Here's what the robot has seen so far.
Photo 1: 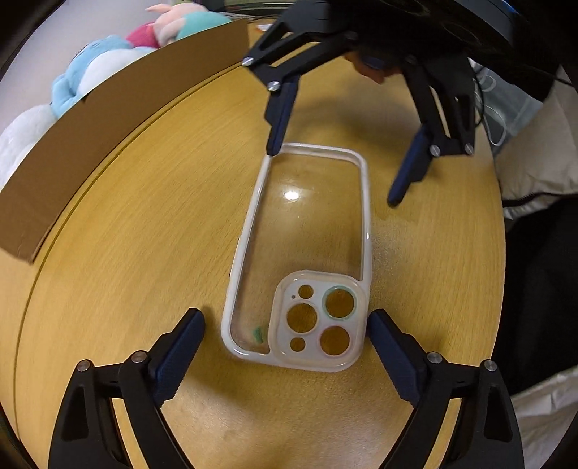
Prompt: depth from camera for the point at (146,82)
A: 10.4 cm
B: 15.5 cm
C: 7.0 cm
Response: B

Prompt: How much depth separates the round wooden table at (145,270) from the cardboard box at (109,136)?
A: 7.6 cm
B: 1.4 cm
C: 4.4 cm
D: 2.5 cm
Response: D

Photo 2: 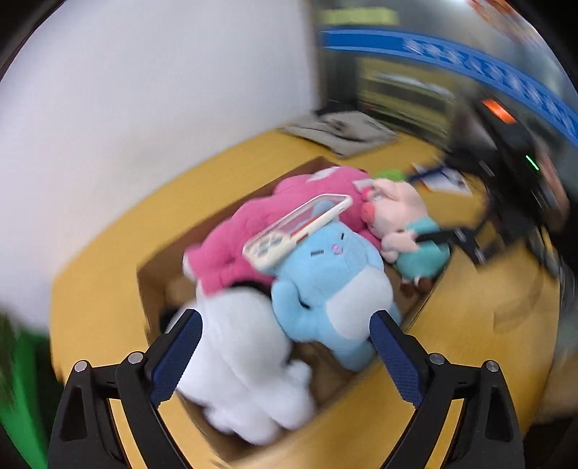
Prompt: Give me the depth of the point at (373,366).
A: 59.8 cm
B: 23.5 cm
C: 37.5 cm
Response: B

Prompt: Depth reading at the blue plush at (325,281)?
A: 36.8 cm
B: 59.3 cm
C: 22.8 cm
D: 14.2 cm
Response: C

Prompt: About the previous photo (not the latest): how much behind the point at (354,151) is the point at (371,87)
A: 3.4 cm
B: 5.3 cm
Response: B

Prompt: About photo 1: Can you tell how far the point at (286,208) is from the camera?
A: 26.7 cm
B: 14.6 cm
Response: B

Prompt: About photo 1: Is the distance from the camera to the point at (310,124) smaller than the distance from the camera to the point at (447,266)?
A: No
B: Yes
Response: A

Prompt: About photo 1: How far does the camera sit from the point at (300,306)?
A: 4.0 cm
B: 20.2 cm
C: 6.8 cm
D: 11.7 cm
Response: D

